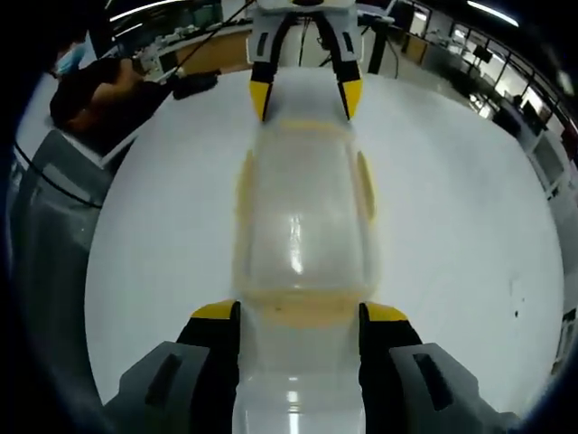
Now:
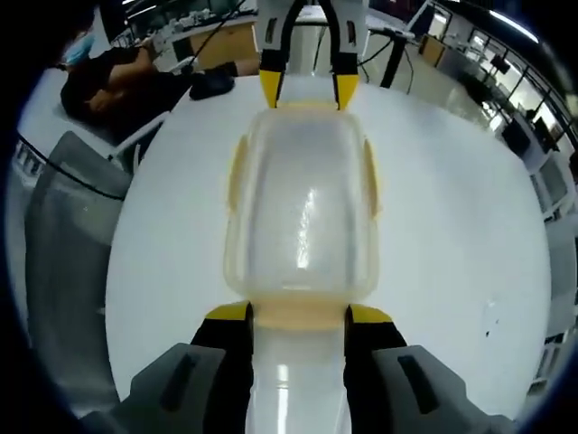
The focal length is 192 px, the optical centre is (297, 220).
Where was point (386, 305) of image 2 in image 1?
[406, 298]
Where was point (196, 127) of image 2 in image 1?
[178, 123]
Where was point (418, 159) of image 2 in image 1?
[417, 137]
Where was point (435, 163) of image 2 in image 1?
[435, 141]
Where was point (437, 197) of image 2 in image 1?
[443, 174]
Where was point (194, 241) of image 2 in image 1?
[169, 237]
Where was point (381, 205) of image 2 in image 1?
[384, 183]
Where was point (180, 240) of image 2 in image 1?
[154, 237]
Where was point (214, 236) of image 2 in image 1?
[191, 229]
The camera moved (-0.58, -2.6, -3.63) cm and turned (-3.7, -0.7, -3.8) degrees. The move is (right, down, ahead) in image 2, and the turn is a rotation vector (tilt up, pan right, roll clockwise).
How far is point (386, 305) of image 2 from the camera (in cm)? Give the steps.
Match in image 1: (406, 298)
Lens distortion: too large to triangulate
Depth ≈ 17.1 cm
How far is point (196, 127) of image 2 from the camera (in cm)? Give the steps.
Match in image 1: (178, 123)
Lens distortion: too large to triangulate
Depth ≈ 26.1 cm
